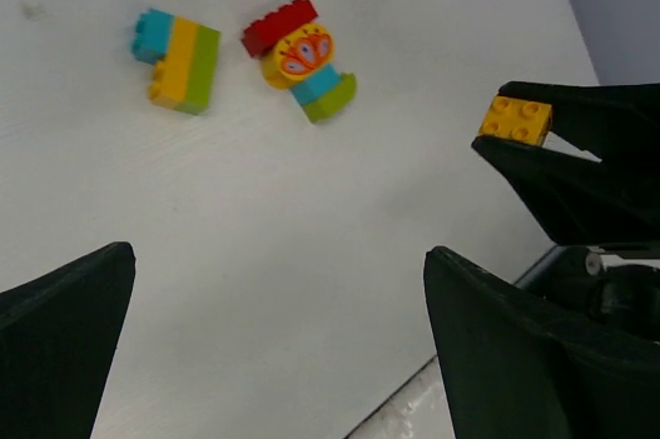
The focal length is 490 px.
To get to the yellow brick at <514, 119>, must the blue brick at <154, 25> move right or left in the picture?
right
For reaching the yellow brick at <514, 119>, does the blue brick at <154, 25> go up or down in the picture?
down
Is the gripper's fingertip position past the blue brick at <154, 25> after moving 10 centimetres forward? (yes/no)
no
